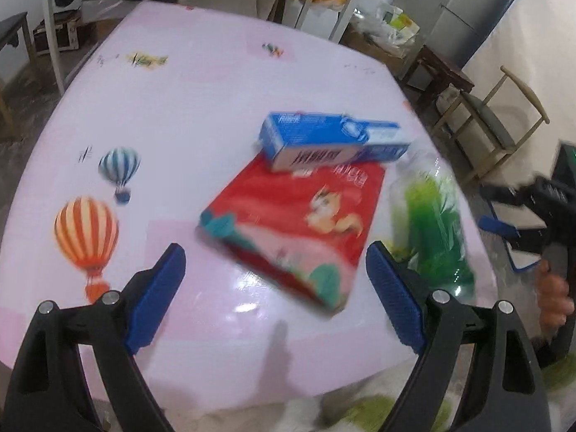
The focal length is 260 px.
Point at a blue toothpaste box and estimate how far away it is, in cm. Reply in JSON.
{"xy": [295, 140], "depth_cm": 23.1}
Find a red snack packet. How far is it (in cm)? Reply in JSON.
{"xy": [299, 228], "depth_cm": 21.6}
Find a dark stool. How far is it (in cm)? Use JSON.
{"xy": [444, 72], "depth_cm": 111.6}
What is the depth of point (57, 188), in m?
0.166
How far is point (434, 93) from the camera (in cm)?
123.3
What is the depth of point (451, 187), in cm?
24.0
